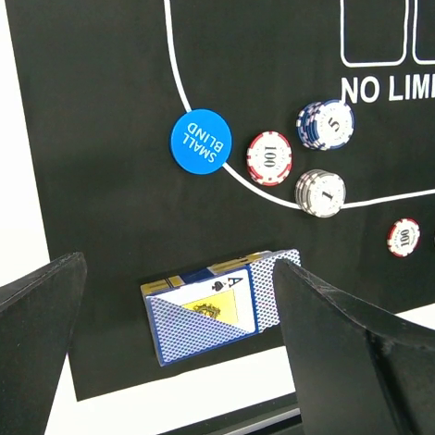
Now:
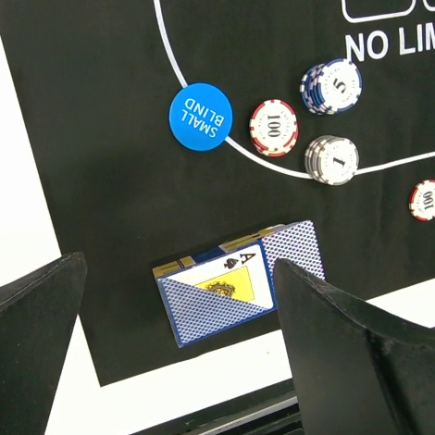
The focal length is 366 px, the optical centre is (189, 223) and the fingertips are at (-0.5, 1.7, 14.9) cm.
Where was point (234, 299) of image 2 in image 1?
[219, 322]
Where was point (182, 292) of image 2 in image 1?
[169, 312]
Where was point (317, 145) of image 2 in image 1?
[309, 178]
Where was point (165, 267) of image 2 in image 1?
[153, 286]
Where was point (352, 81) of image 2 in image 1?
[345, 122]
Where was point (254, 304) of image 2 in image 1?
[237, 328]
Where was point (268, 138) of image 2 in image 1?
[264, 167]
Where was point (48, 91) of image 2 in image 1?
[54, 99]
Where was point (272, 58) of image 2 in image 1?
[273, 92]
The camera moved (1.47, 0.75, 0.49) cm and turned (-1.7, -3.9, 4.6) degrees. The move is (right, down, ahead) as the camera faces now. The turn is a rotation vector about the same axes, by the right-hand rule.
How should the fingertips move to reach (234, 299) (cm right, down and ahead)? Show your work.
Match in image 1: (219, 322)
Lens distortion: small
With the camera's turn undone = (219, 322) rotated by (1.7, 3.9, -4.6) degrees = (251, 308)
Shift in x = 251 - 234 = 17 px
Pixels from centre = 251 - 189 = 62 px
Depth = (focal length × move right - pixels from centre × move ahead) / shift = (366 × 1.47 - 62 × 0.49) / 17 = (538.02 - 30.38) / 17 = 507.64 / 17 = 29.9 cm
Right of the camera = (x - centre x) × depth / focal length = (234 - 189) × 29.9 / 366 = 3.7 cm
Down from the camera = (y - centre y) × depth / focal length = (299 - 223) × 29.9 / 366 = 6.2 cm
Offset = (right, down, depth) - fingertips = (3.7, 6.2, 29.9) - (-0.5, 1.7, 14.9) = (4.2, 4.5, 15.0) cm
Between the fingers? no
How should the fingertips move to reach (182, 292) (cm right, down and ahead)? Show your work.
Match in image 1: (169, 312)
Lens distortion: small
With the camera's turn undone = (169, 312) rotated by (1.7, 3.9, -4.6) degrees = (201, 301)
Shift in x = 201 - 182 = 19 px
Pixels from centre = 201 - 189 = 12 px
Depth = (focal length × move right - pixels from centre × move ahead) / shift = (366 × 1.47 - 12 × 0.49) / 19 = (538.02 - 5.88) / 19 = 532.14 / 19 = 28.0 cm
Right of the camera = (x - centre x) × depth / focal length = (182 - 189) × 28.0 / 366 = -0.5 cm
Down from the camera = (y - centre y) × depth / focal length = (292 - 223) × 28.0 / 366 = 5.3 cm
Offset = (right, down, depth) - fingertips = (-0.5, 5.3, 28.0) - (-0.5, 1.7, 14.9) = (0.0, 3.6, 13.1) cm
Between the fingers? no
